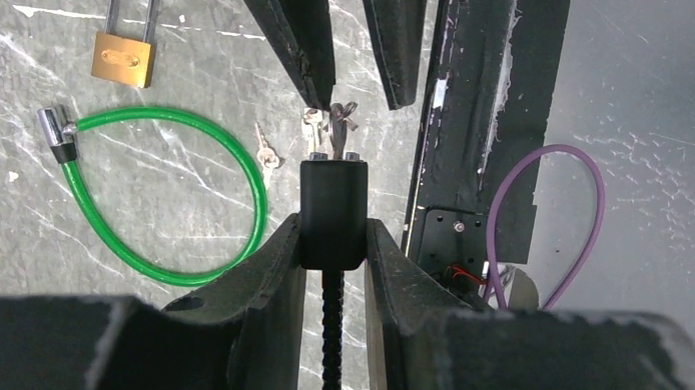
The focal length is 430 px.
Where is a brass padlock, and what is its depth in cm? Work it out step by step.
Pixel: (123, 57)
Edges: (106, 23), (153, 30)
Span in pixels = sqrt((153 - 106)^2 + (30 - 23)^2) = 48 px
Actual span ≈ 5.1 cm
Distance = focal length * actual span / span in pixels = 430 * 5.1 / 48 = 45.7 cm
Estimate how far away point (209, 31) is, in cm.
43.9
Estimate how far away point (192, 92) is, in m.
0.450
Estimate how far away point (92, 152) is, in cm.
46.3
